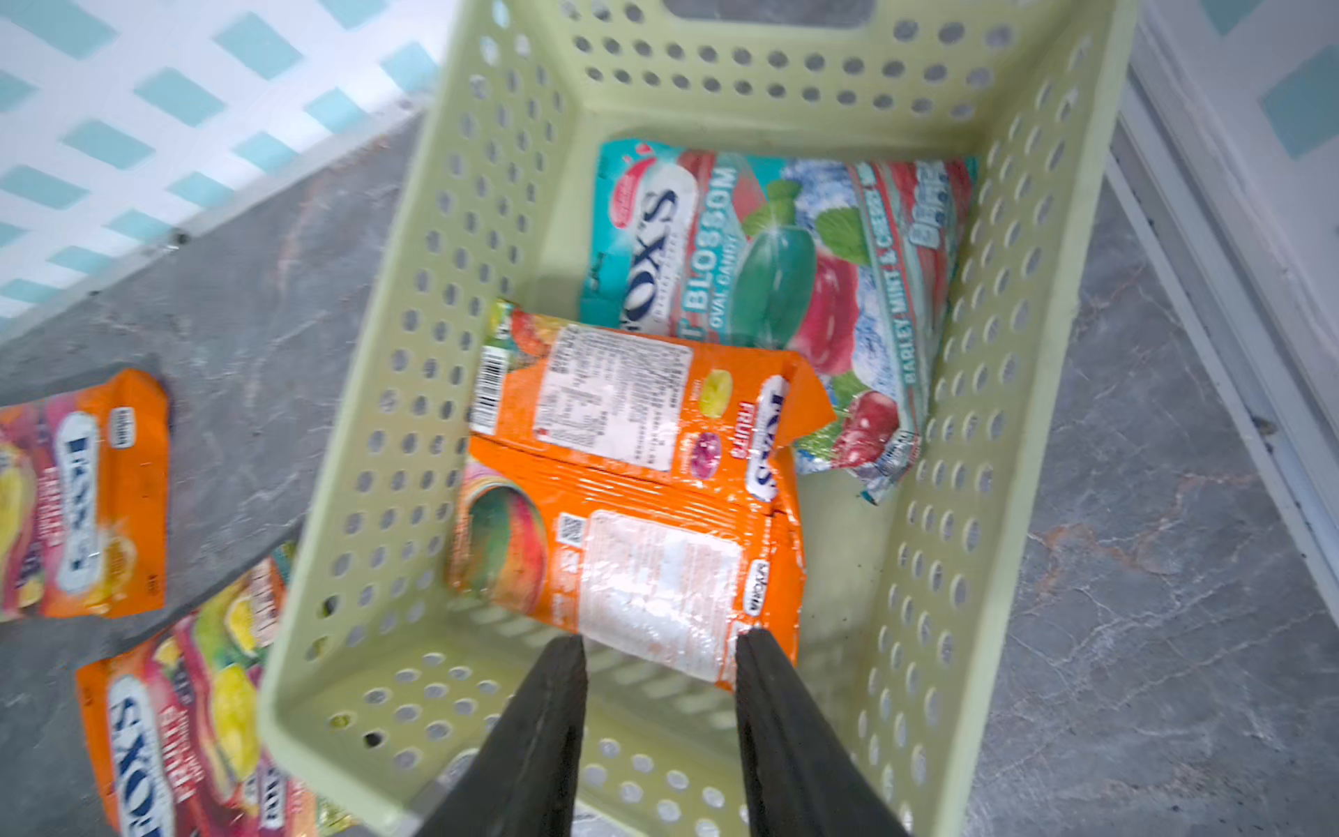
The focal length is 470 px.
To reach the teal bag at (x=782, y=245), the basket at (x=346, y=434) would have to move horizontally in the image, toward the right.
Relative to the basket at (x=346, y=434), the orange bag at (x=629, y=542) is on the right in the image.
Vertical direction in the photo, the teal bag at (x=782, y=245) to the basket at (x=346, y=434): down.
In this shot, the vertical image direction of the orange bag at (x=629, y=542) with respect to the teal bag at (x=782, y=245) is down.
